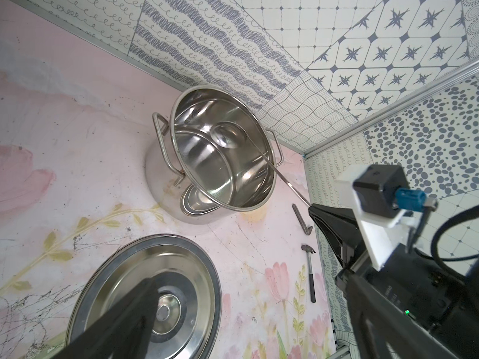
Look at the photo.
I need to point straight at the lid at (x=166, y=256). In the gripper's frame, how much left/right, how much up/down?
Left: 174 millimetres, down: 237 millimetres.
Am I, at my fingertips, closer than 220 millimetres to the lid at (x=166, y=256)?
No.
